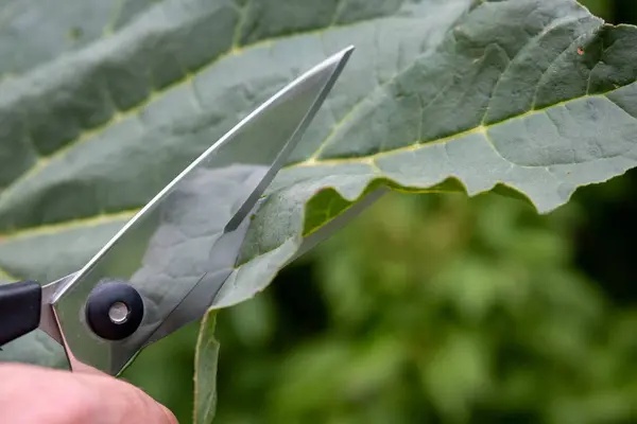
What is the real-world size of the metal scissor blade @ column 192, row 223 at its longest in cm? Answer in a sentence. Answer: I make the metal scissor blade @ column 192, row 223 about 10.5 cm.
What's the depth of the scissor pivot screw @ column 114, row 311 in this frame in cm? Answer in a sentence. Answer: I'd say 35.0 cm.
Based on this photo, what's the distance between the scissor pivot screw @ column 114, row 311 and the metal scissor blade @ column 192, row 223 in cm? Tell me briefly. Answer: approx 3.1 cm
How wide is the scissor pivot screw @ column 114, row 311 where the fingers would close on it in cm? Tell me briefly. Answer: Around 1.5 cm across.
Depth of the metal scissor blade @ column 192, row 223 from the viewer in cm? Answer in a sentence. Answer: I'd say 36.1 cm.
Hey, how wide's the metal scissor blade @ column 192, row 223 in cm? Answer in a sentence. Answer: It measures about 2.6 cm.
